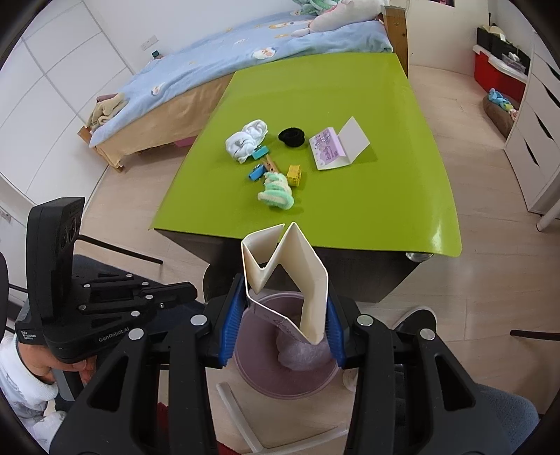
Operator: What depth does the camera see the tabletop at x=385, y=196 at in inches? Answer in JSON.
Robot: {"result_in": 8.9}
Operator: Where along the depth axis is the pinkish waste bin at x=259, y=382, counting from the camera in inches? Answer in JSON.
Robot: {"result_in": 13.0}
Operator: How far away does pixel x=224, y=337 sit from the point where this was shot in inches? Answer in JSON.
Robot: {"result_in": 2.8}
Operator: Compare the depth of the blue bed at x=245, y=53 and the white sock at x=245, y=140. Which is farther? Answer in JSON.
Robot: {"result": "blue bed"}
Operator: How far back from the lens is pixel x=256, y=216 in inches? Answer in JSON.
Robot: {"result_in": 10.4}
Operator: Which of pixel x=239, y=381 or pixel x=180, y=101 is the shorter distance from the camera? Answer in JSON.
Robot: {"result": "pixel x=239, y=381"}
